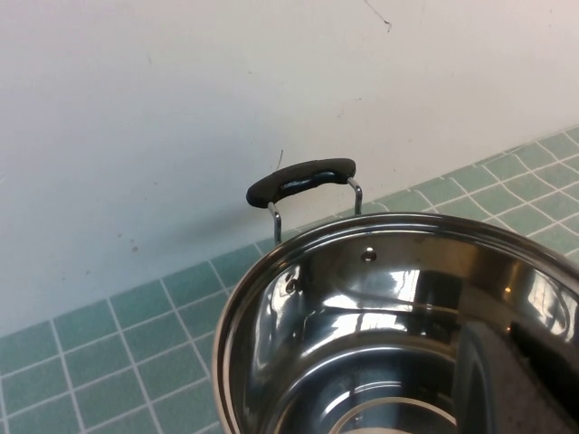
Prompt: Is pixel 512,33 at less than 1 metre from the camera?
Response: Yes.

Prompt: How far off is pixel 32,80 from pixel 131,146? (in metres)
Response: 0.090 metres.

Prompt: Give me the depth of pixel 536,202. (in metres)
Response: 0.633 metres.

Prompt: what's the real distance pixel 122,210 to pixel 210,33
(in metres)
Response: 0.170 metres.

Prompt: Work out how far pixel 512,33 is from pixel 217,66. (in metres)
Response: 0.319 metres.

